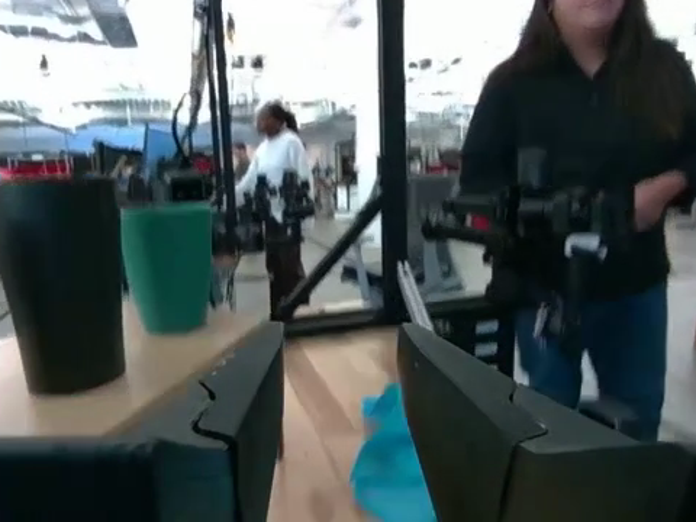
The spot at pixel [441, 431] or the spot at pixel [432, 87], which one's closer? the spot at pixel [441, 431]
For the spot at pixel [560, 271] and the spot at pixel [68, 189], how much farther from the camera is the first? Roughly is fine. about 59cm
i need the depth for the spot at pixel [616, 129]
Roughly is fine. about 81cm
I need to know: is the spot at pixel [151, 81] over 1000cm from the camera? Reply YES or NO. NO
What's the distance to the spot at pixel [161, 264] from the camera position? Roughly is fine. about 35cm
